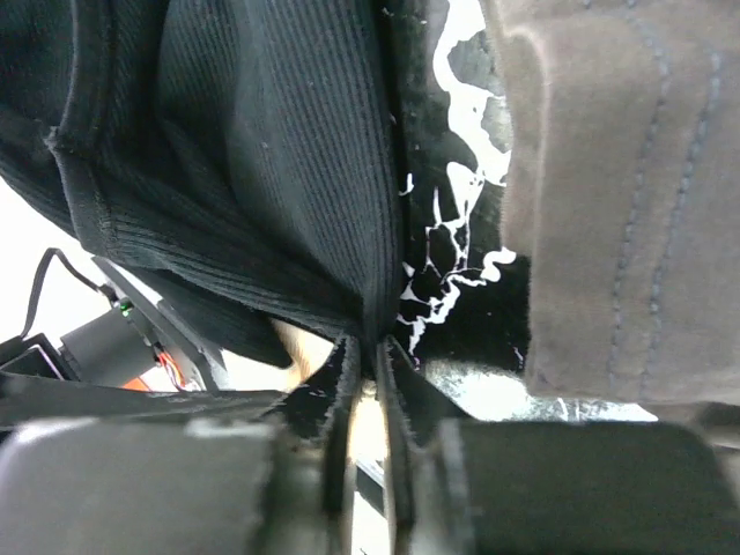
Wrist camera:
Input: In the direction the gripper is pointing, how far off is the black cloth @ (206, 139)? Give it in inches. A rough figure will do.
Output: 2 inches from the fingertips.
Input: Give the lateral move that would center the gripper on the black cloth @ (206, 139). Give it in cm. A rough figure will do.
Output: My estimate is 5 centimeters to the left.
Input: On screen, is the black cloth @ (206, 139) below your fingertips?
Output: No.
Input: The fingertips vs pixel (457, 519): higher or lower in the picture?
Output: The fingertips are higher in the picture.
